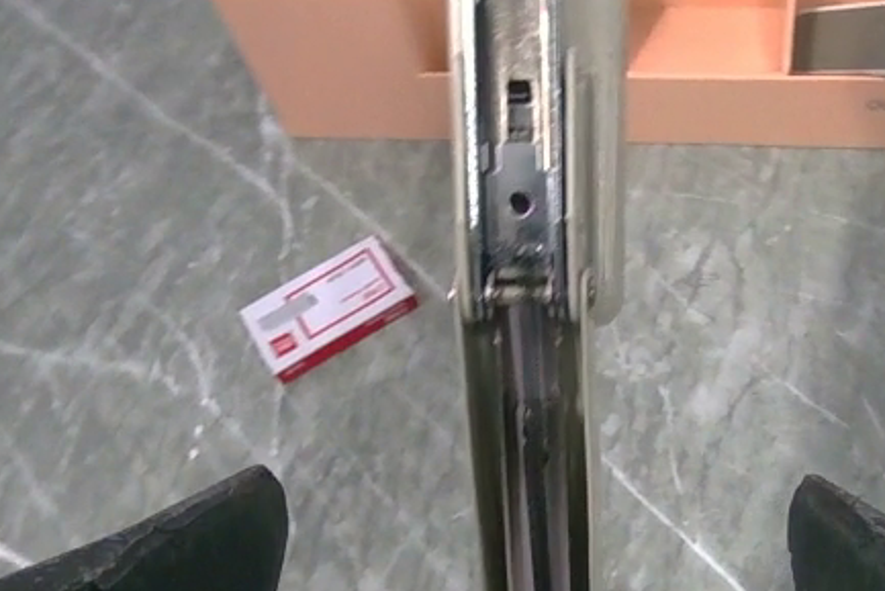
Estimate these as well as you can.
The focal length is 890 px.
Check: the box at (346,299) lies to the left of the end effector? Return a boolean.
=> true
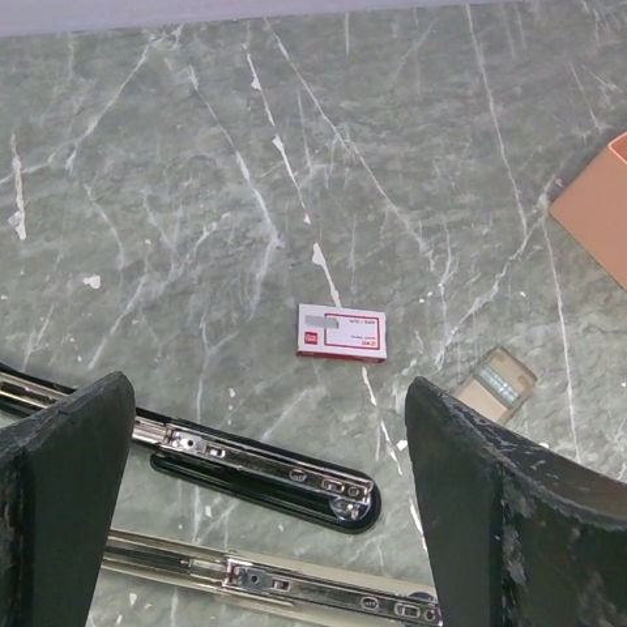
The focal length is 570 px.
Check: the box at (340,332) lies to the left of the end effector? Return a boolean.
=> false
